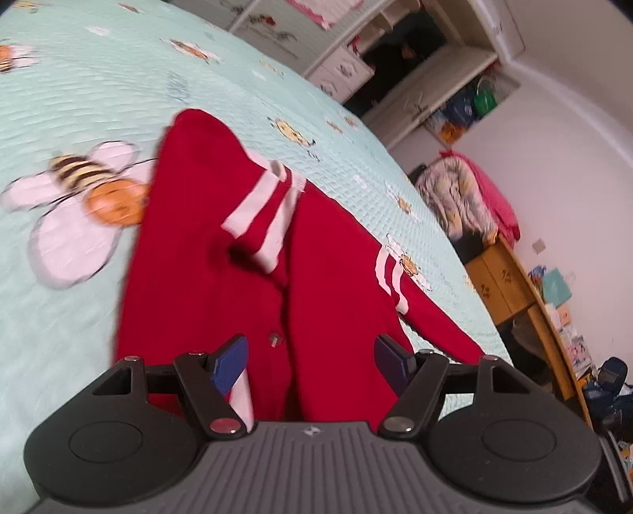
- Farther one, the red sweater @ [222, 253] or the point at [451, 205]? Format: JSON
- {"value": "point at [451, 205]"}
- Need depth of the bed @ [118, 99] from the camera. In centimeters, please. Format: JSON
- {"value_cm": 25.6}
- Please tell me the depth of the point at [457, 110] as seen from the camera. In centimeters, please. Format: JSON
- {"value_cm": 228.0}
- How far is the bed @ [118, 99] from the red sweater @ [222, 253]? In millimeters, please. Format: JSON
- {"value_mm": 254}
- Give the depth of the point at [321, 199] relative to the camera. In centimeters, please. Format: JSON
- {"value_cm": 42.2}
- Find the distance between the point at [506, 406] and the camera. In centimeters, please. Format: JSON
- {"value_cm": 6.0}
